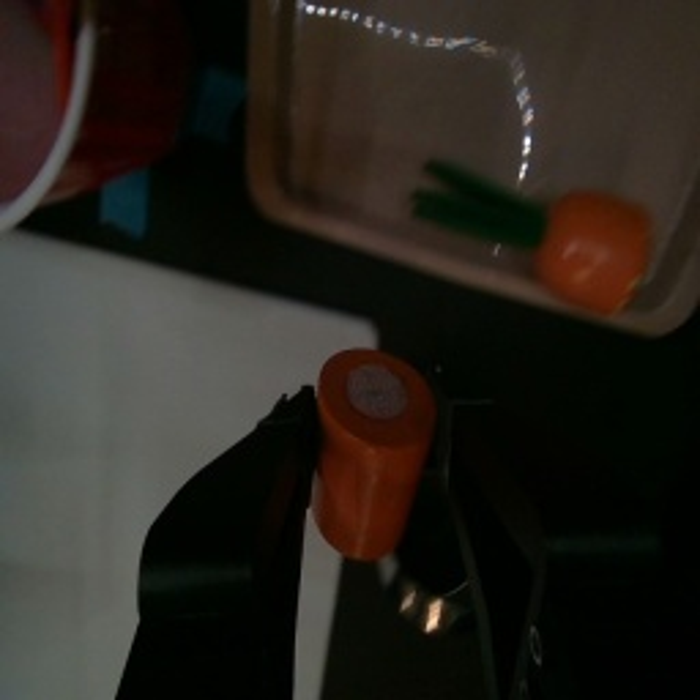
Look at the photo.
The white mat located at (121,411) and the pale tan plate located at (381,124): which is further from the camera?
The white mat.
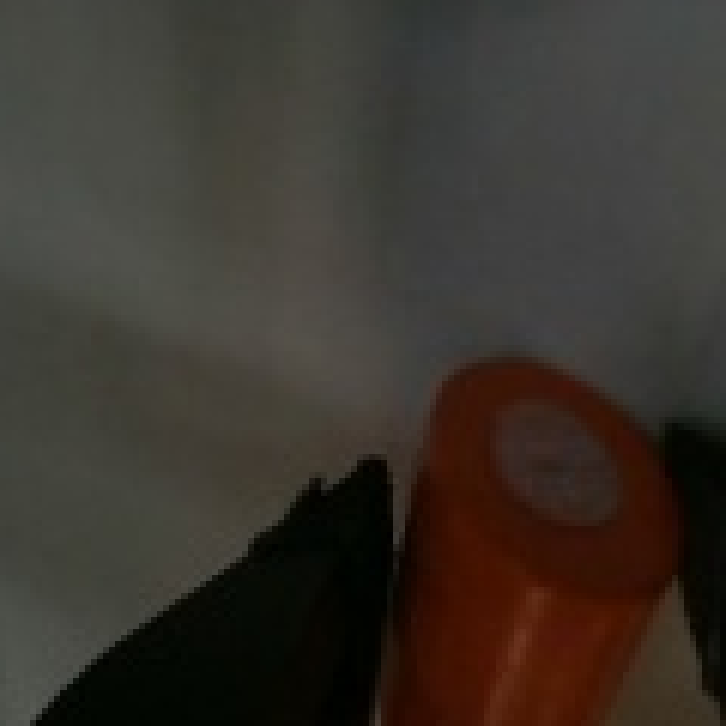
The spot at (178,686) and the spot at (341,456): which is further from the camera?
The spot at (341,456).
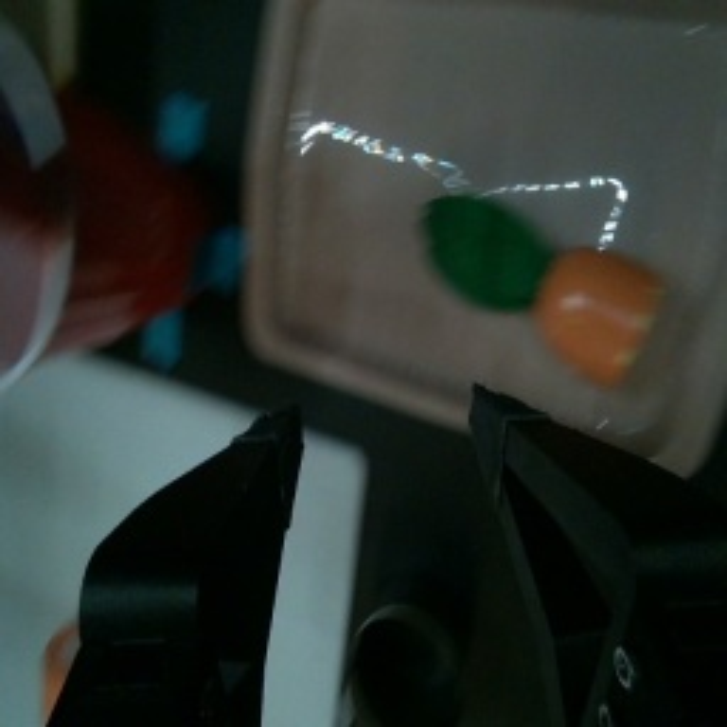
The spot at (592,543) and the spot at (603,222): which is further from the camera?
The spot at (603,222).
